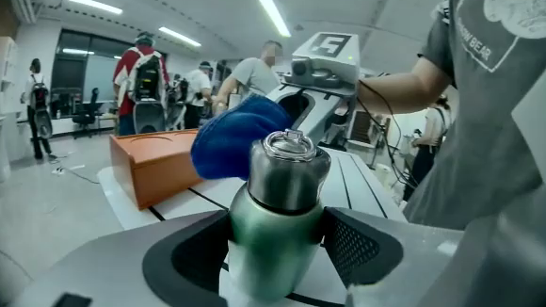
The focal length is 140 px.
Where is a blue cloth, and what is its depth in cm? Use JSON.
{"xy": [223, 142], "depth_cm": 10.0}
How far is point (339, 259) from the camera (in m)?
0.066
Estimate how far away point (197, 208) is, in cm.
18.8
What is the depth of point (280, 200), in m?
0.068
